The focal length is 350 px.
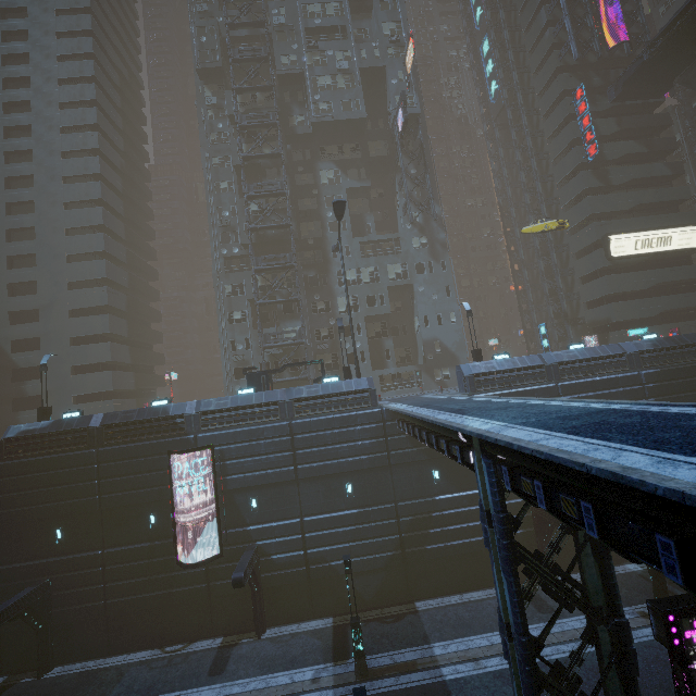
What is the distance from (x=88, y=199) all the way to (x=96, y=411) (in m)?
23.0

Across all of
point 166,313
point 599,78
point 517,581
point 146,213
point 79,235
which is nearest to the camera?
point 517,581

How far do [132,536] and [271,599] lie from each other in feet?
30.6

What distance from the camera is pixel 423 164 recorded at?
38.0 m

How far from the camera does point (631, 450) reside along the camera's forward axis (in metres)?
4.93

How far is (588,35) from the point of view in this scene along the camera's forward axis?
40.7 m

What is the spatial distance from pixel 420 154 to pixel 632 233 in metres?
24.4

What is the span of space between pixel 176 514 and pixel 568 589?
68.5 feet

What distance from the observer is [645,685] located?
46.4ft

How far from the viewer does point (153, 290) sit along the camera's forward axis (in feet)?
156

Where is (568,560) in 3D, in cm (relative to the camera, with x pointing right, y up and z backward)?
(1411, -1362, -2230)

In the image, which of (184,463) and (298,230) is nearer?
(184,463)

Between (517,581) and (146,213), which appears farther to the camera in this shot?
(146,213)

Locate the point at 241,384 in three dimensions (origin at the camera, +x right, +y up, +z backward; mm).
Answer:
(-11102, -3815, -36438)

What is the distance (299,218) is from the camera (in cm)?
3897

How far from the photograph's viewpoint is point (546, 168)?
43.9 m

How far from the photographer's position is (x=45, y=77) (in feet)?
129

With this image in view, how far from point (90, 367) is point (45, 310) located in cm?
770

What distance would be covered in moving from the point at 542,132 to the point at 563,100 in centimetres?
409

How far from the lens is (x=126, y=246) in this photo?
44.3m

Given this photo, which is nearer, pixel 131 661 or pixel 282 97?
pixel 131 661

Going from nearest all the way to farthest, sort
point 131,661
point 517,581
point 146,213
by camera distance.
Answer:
point 517,581 → point 131,661 → point 146,213

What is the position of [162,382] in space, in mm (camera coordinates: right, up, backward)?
(-24776, -4577, -46500)
